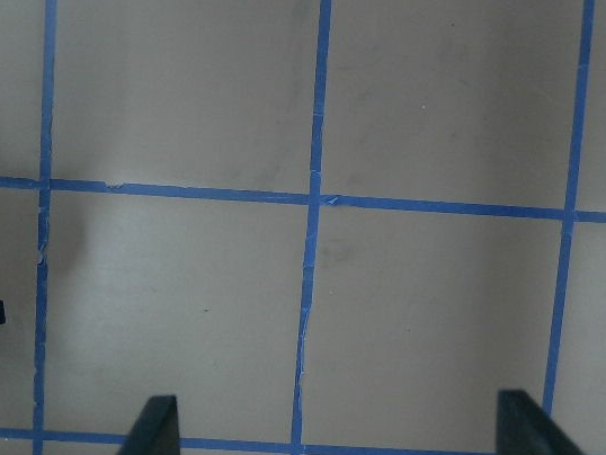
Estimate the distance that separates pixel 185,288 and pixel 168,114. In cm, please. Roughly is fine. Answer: 16 centimeters
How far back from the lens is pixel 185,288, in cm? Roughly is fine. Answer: 48 centimeters
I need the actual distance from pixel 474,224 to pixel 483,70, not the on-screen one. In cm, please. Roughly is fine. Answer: 14 centimeters
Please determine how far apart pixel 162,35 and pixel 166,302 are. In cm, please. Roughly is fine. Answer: 24 centimeters
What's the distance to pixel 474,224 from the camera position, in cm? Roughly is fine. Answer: 48 centimeters
